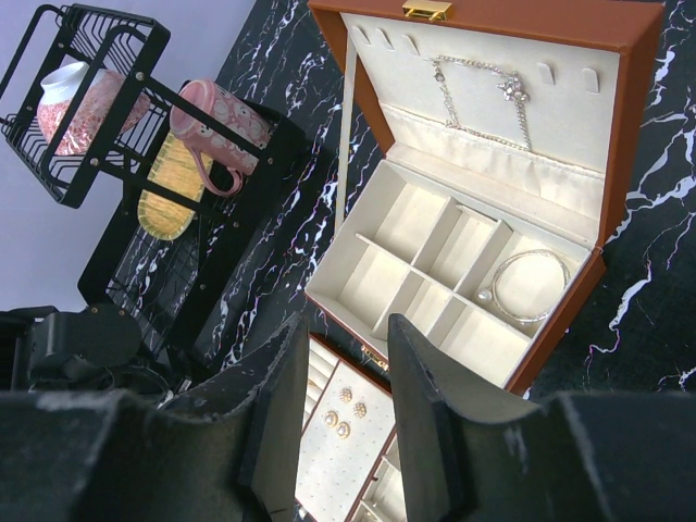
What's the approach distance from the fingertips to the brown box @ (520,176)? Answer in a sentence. Counting only the direction the gripper points, the brown box @ (520,176) is ahead of the jaw tips by 7.6 in.
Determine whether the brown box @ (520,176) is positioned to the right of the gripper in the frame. Yes.
